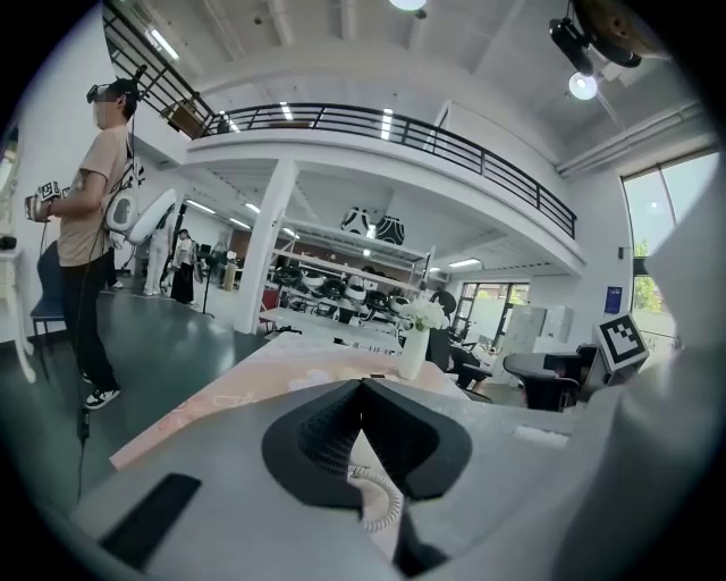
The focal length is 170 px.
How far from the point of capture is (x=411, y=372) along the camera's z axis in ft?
1.77

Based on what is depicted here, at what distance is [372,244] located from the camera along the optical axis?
212.5 cm

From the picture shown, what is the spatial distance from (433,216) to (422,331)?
2.94 metres

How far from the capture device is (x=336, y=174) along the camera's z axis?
2.01 meters

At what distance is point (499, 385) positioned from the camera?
2.59 meters

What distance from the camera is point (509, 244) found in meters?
2.68

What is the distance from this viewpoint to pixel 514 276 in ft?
11.77

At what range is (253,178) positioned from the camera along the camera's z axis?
287.0cm

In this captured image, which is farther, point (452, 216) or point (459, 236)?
point (459, 236)

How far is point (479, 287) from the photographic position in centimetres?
487.4

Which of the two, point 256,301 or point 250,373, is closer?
point 250,373

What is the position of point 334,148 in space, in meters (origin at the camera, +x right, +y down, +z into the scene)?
(-0.340, -1.860, 1.814)

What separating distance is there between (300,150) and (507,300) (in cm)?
562.9

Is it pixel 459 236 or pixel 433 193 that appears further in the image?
pixel 459 236

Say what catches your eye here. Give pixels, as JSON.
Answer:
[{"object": "cord", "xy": [394, 500]}]

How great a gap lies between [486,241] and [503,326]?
268.2 centimetres

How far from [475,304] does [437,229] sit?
3130 mm

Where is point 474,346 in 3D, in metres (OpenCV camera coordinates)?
(2.974, 1.419, 3.888)
